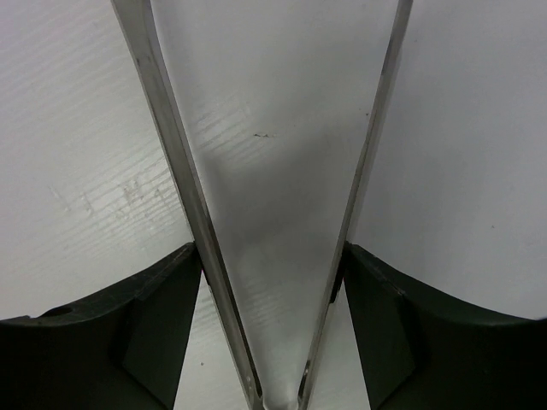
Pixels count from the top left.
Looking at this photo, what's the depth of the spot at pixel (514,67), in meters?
0.146 m, roughly.
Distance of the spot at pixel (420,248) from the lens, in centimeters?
About 16.2 cm from the camera.
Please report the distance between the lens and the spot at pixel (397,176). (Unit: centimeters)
Roughly 15.5 cm from the viewpoint.
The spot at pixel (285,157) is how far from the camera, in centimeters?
That's 15.3 cm.
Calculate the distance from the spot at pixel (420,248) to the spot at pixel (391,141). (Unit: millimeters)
approx 54 mm
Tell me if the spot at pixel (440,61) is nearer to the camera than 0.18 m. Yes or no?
Yes.
